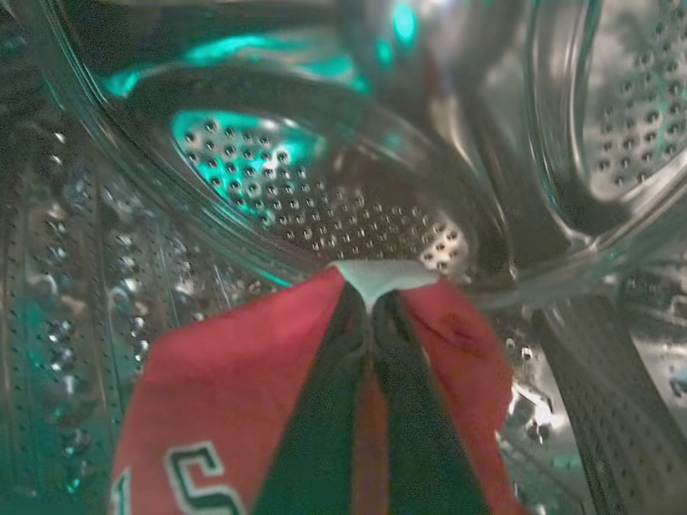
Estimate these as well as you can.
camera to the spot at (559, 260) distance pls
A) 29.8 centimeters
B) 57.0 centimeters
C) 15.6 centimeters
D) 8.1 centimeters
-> A
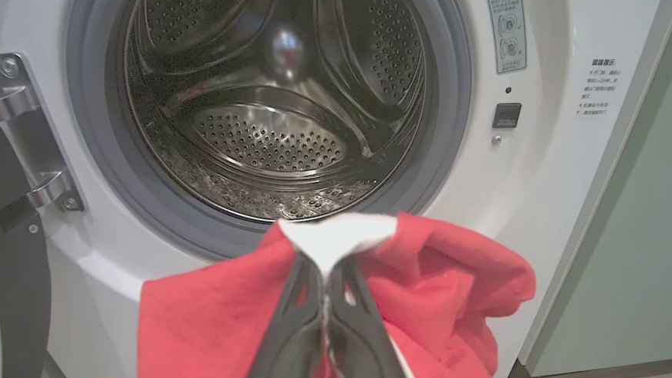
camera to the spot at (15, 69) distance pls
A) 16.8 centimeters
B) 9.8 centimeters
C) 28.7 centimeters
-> C
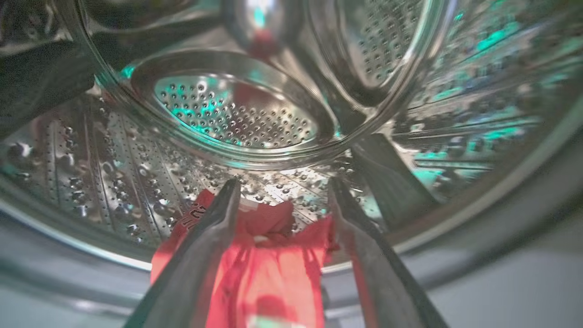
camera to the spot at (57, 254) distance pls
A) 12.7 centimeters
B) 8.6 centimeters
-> A
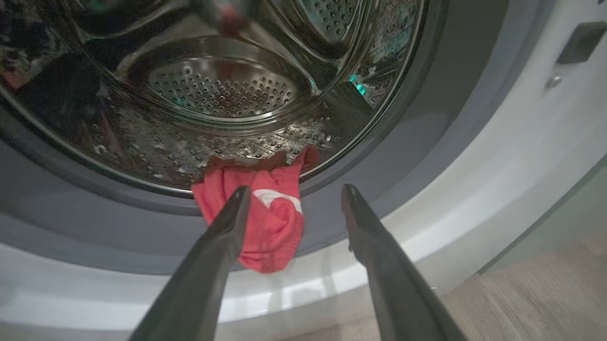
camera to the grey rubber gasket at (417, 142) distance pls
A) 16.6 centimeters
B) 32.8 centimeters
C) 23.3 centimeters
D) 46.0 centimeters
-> A
